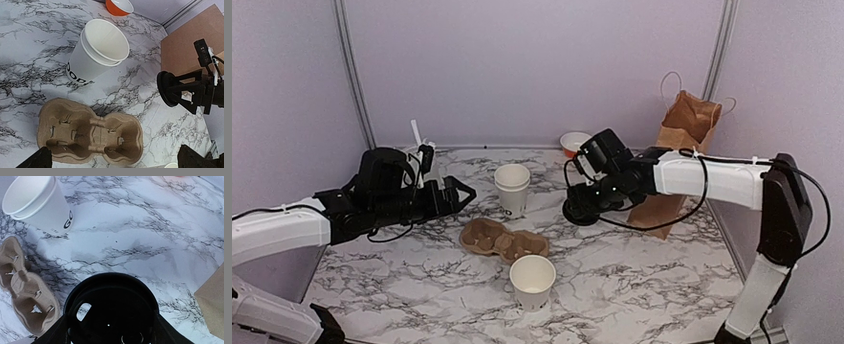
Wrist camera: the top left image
nearer the camera? the carrier seen at (88, 133) or pixel (114, 70)
Tell me briefly. -> The carrier seen at (88, 133), it seems.
Check: pixel (67, 129) nearer than 0.5 metres to camera? -> yes
From the camera's viewpoint, is pixel (144, 94) closer in than pixel (18, 60)? -> no
What depth would a depth sensor at the camera report for pixel (62, 97) (metres)? Tell me briefly. -> 0.288 metres or so.
Depth estimate for pixel (85, 109), please. (in metres) Tell me briefly. -> Approximately 0.260 metres.
How far is pixel (79, 0) from where the picture was taken (metres)? Tell me briefly. -> Close to 0.443 metres.
